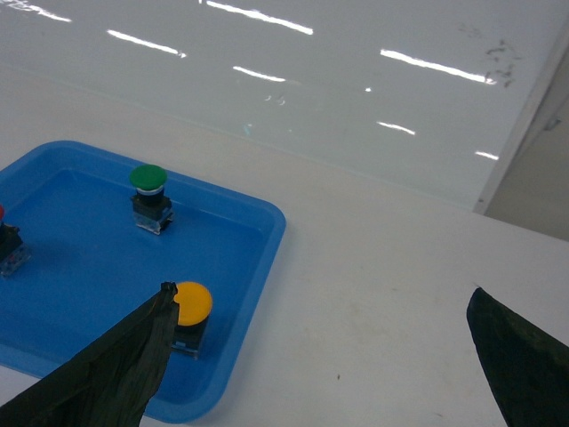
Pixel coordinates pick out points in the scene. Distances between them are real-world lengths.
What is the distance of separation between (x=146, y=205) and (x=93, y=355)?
332mm

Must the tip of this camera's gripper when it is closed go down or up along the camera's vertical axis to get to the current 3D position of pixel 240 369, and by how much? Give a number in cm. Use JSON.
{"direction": "down", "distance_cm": 11.0}

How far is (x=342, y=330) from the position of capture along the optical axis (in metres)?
0.371

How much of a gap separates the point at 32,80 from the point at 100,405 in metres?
0.710

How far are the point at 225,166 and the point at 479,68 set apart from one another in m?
0.395

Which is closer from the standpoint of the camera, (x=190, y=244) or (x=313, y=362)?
(x=313, y=362)

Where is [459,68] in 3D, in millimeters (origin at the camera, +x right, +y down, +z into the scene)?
(246, -226, 512)

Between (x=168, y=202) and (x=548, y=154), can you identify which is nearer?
(x=168, y=202)

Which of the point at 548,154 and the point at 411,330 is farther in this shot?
the point at 548,154

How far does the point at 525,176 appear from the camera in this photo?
0.569m

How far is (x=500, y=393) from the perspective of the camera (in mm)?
87

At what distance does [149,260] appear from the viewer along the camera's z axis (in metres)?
0.381

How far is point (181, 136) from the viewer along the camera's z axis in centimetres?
55.5

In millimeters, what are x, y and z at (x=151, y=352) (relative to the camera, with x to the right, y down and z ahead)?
(-33, 31, 84)

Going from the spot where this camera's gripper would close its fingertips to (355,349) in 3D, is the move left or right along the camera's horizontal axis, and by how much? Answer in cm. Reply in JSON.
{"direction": "right", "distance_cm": 5.7}

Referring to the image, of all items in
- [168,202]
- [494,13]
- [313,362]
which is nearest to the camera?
[313,362]

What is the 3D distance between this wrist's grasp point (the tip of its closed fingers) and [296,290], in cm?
29.7

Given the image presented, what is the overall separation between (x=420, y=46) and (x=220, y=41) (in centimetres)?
30.2

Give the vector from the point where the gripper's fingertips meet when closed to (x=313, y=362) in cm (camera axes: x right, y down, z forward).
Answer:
(1.3, 11.1, 23.9)

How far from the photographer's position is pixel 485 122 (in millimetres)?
533

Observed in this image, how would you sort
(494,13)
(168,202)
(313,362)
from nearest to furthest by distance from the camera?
(313,362)
(168,202)
(494,13)

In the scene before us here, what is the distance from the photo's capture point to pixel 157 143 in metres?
0.530

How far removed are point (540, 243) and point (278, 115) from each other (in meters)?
0.451

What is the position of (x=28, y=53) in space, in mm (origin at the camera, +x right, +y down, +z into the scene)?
(-450, -292, 607)

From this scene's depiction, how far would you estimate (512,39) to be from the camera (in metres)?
0.490

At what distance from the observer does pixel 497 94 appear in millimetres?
518

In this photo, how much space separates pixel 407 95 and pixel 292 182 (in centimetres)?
22.0
